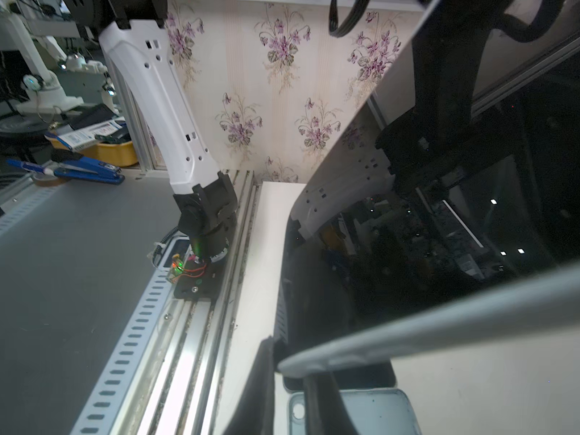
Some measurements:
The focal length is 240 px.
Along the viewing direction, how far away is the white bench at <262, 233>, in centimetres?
Looks like 52.0 cm.
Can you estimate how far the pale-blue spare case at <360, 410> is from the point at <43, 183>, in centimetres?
Estimated: 81.0 cm.
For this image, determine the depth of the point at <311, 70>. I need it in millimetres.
579 mm.
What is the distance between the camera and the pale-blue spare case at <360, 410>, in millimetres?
I'd say 293 mm.
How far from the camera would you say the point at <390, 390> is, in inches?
About 12.2 in from the camera.
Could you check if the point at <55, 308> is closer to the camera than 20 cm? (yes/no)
no
